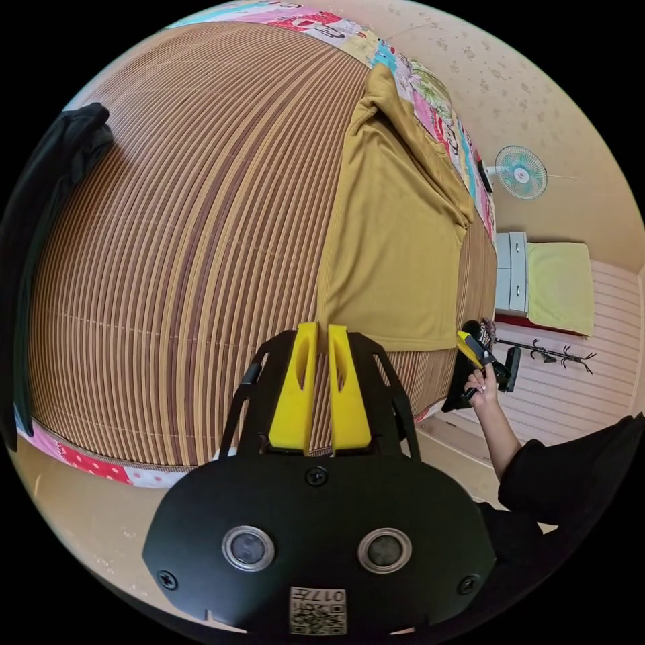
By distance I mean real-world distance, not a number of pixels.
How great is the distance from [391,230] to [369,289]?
9.8 centimetres

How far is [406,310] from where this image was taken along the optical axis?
0.28 meters

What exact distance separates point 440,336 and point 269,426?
40.3cm

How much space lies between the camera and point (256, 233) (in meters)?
0.14

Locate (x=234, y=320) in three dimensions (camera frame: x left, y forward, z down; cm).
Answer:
(7.4, 14.5, -0.8)

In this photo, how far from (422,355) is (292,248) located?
0.31m

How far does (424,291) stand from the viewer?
30.0cm

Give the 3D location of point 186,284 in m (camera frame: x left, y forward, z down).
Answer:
(0.106, 0.120, -0.035)

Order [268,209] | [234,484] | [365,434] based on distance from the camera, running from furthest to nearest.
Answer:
[268,209] → [365,434] → [234,484]

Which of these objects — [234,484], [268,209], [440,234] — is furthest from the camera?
[440,234]

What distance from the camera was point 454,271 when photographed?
368 mm

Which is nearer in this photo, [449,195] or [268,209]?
[268,209]

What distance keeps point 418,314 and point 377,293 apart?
4.64 inches

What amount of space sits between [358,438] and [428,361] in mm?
376

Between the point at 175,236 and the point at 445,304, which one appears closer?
the point at 175,236

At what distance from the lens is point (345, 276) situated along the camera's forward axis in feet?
0.63

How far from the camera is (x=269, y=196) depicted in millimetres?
143

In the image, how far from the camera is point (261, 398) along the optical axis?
0.07 m

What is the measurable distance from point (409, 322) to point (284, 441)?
0.904ft

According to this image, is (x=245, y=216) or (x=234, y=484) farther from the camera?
(x=245, y=216)

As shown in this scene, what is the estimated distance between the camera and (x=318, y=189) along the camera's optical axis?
168 millimetres

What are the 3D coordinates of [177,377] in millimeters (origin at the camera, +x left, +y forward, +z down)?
(117, 121, 37)

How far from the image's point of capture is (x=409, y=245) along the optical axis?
0.26 metres
